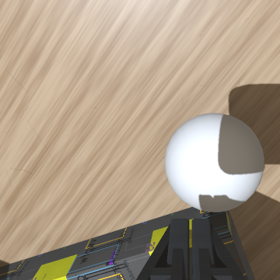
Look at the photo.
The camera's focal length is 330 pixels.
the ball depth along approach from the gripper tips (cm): 5
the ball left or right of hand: right
